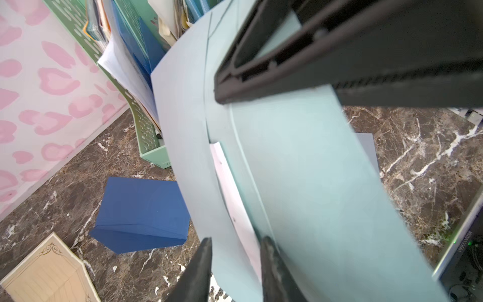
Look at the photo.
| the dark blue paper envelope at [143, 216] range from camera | 37.6 centimeters |
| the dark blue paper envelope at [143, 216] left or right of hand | left |
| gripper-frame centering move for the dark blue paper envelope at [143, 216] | left 20.6 centimeters, then down 20.4 centimeters |
